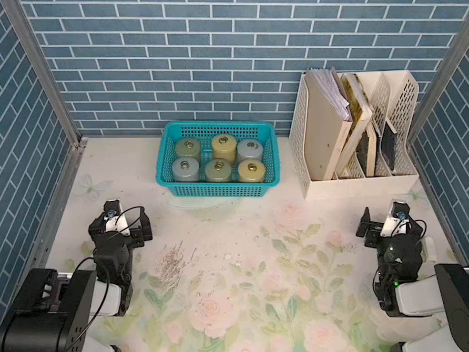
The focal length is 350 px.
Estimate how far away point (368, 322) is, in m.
0.85
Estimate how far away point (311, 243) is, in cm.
97.3
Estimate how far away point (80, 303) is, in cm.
47.6
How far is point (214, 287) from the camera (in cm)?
89.7
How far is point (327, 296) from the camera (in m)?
0.89
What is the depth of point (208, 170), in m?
1.04
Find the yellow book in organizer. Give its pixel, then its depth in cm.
(356, 112), 94.3 cm
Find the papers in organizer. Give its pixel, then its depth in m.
(327, 81), 0.963 m
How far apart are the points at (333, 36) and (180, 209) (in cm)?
66.5
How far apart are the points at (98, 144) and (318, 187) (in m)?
0.76
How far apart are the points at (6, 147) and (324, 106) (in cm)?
82.0
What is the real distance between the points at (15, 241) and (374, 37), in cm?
113.2
